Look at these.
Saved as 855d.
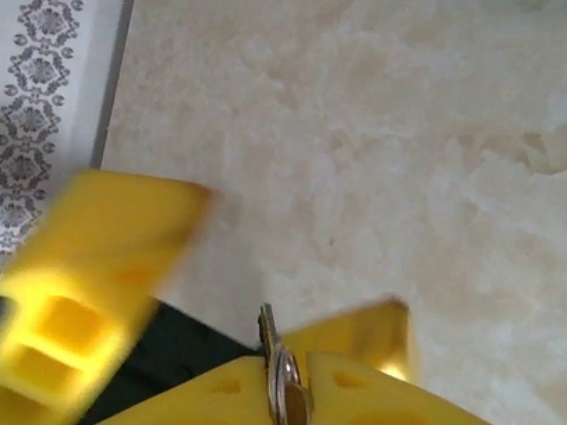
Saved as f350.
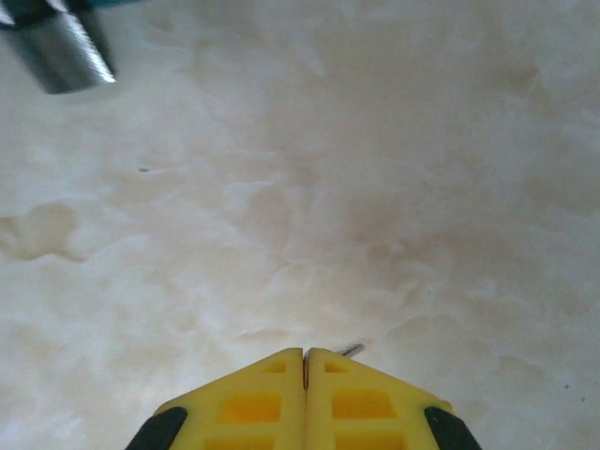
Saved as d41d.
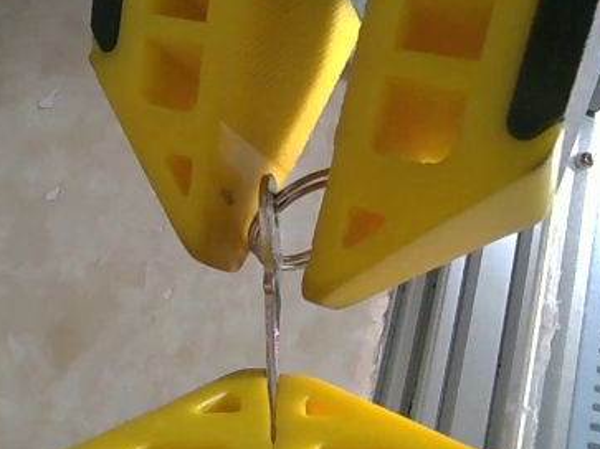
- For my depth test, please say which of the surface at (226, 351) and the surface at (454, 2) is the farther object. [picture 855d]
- Looks like the surface at (454, 2).
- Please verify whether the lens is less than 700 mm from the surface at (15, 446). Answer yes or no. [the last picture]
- yes
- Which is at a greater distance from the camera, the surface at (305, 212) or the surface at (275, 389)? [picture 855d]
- I'd go with the surface at (305, 212).
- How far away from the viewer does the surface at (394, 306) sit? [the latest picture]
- 373 mm from the camera.
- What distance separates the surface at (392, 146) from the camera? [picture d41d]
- Depth: 85 mm.
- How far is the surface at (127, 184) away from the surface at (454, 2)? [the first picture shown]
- approx 274 mm
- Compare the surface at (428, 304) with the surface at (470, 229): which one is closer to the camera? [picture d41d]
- I'd say the surface at (470, 229).
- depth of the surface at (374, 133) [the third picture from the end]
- 350 mm, roughly.
